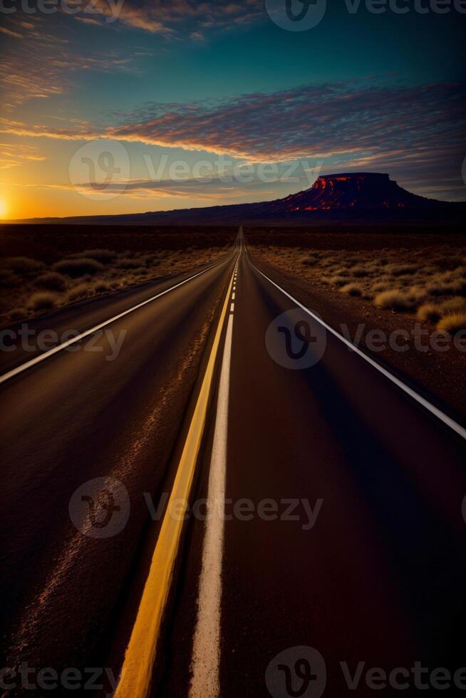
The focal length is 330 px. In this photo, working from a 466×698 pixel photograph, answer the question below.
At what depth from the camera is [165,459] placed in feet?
12.1

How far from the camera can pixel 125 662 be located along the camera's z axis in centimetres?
183

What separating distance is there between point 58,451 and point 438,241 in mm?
64463

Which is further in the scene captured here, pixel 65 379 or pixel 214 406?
pixel 65 379

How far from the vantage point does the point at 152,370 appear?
20.8ft

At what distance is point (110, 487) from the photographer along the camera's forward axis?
3.29m

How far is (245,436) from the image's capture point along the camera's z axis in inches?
162

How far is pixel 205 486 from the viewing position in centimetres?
327

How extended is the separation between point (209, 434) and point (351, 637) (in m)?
2.50

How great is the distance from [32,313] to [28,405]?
846cm

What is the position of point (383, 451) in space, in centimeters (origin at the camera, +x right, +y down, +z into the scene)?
(174, 119, 383)

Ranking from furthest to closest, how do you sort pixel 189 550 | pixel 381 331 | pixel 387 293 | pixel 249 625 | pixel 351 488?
pixel 387 293
pixel 381 331
pixel 351 488
pixel 189 550
pixel 249 625

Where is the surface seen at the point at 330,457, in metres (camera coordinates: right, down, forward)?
(1.09, 1.22, 3.73)

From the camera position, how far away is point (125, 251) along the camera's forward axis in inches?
1474

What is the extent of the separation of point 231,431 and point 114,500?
5.24 ft

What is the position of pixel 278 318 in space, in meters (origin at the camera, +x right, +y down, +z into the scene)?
(1.46, -1.00, 10.69)

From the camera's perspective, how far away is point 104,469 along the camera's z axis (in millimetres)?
3557

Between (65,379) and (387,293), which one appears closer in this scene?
(65,379)

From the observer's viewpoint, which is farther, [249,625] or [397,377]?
[397,377]

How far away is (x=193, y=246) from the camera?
65688 mm

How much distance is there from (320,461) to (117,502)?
2.13m

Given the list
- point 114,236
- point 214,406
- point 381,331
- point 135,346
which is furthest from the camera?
point 114,236

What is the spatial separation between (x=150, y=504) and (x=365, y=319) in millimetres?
9519
